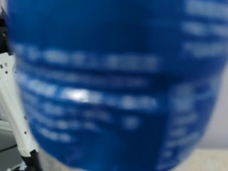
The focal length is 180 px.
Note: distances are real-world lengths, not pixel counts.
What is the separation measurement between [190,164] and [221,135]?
201mm

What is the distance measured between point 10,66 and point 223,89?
584mm

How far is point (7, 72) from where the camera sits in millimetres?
310

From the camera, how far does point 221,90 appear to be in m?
0.522

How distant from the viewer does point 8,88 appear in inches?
11.98

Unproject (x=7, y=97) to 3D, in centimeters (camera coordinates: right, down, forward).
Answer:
(-18.9, 2.1, 30.0)

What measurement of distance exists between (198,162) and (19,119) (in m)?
0.531

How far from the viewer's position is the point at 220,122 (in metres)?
0.581

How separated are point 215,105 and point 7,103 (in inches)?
22.98

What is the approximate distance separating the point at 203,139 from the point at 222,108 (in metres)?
0.143

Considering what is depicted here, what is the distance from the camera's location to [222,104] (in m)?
0.545

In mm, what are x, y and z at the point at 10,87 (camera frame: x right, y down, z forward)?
(-187, 3, 308)

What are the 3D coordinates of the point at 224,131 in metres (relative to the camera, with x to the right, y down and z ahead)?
(0.419, 0.171, 0.603)

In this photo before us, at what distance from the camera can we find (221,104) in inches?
21.45

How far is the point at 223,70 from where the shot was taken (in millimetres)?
486

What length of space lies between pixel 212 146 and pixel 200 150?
0.102 metres

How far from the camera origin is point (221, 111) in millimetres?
559

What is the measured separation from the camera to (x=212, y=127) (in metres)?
0.593
